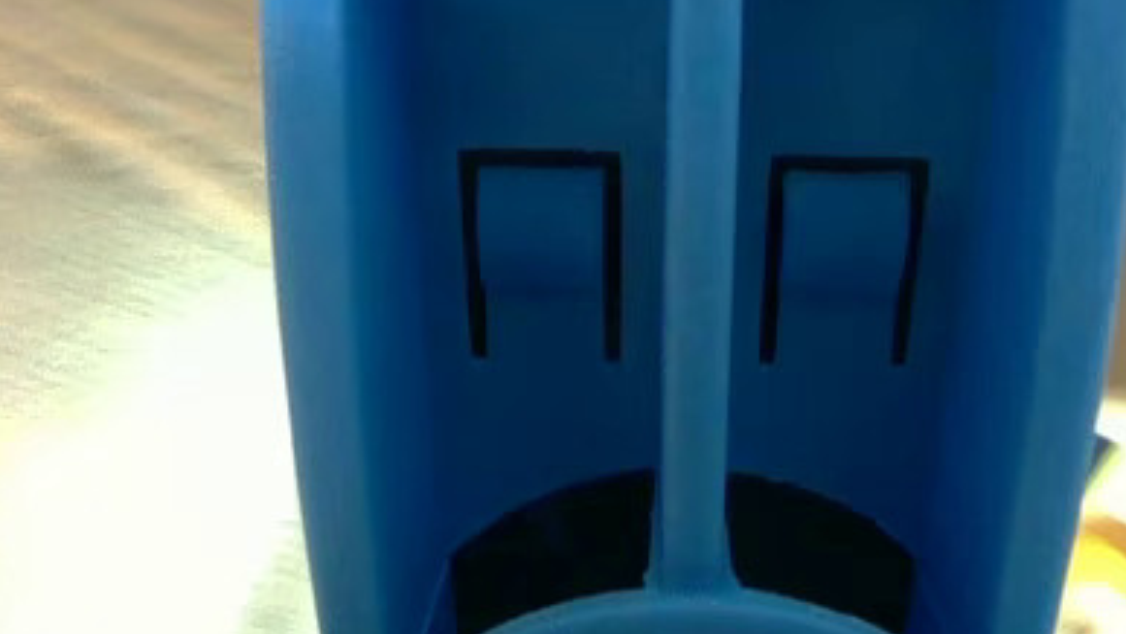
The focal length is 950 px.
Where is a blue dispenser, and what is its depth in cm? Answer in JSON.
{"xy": [702, 106], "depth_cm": 5.8}
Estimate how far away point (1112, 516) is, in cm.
30.8
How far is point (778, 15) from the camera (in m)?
0.064
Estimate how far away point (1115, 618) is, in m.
0.320
